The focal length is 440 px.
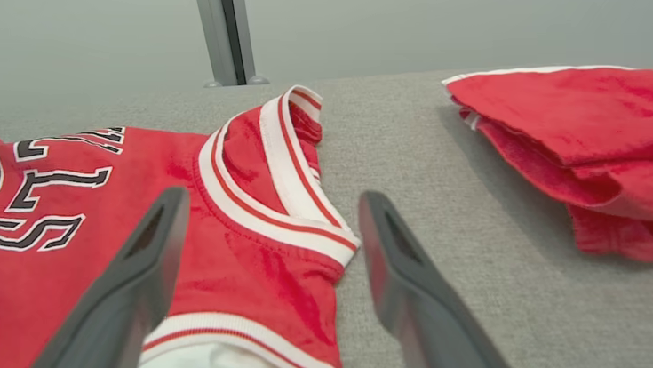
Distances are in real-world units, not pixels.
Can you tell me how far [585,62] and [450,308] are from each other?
2.536ft

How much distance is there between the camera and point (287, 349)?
16.3 centimetres

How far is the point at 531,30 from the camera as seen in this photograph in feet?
2.257

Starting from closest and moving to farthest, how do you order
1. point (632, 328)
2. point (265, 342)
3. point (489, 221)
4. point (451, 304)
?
point (451, 304)
point (265, 342)
point (632, 328)
point (489, 221)

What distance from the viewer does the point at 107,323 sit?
6.7 centimetres

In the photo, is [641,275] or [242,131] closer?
[641,275]

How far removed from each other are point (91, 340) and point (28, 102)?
0.829m

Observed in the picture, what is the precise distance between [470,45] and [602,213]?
55.7cm

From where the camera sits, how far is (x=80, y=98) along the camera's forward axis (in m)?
0.712

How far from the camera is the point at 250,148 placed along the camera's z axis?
260 mm

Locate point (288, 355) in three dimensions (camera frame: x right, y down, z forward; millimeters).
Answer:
(-14, 63, 161)

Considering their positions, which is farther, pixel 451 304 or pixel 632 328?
pixel 632 328

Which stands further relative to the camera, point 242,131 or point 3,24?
point 3,24

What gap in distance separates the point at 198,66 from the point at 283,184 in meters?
0.530

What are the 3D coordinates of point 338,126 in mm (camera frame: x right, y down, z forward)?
(8, -43, 325)

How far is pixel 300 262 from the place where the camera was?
200 millimetres

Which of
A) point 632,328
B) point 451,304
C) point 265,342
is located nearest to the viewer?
point 451,304

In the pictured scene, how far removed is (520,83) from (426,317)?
25.8 centimetres

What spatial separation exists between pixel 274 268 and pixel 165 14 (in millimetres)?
581

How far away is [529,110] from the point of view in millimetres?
252

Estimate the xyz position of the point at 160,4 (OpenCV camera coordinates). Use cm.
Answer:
(-25.3, -27.5, 63.8)

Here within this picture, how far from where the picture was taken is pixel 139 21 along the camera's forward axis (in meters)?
0.649

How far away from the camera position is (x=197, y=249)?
0.209 meters
